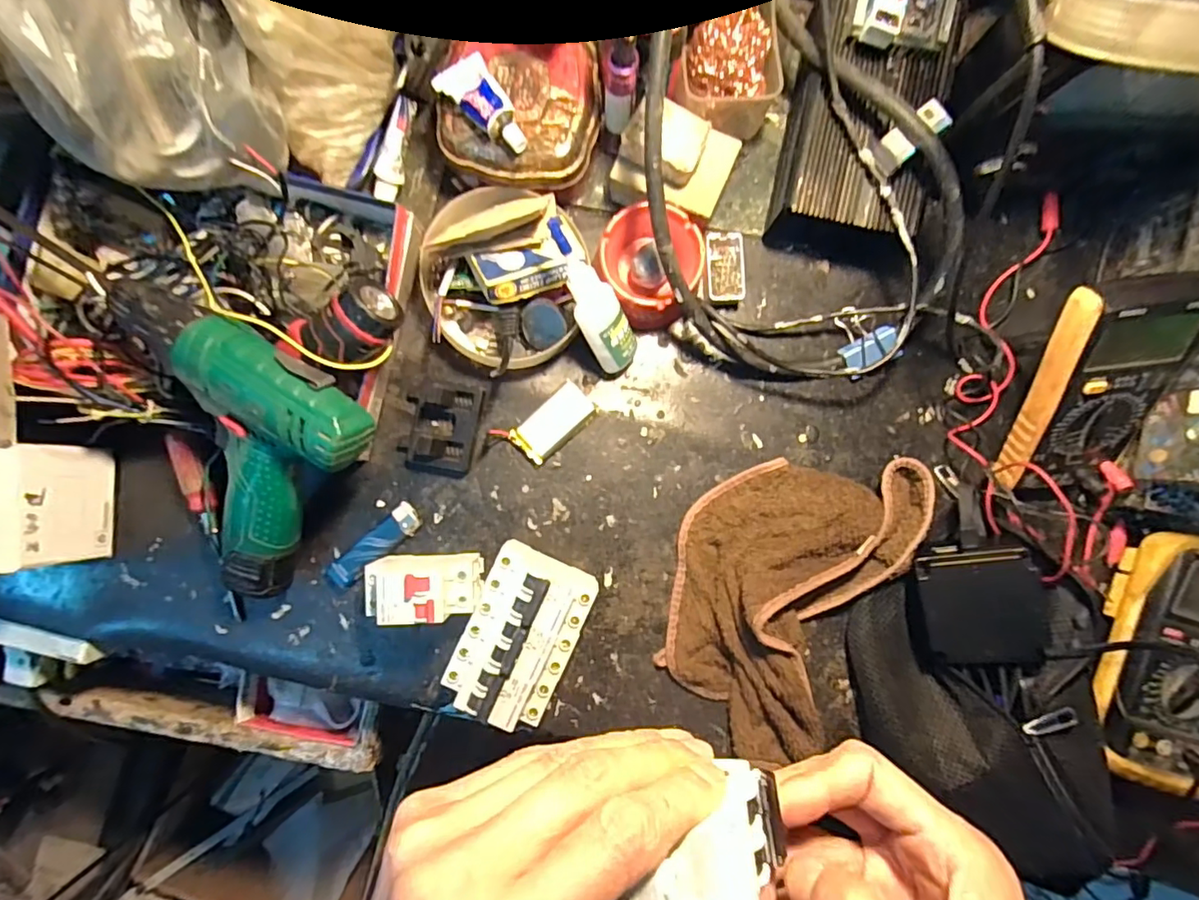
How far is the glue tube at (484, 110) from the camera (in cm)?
39.2
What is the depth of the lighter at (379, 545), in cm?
43.6
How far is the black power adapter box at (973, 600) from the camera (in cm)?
40.0
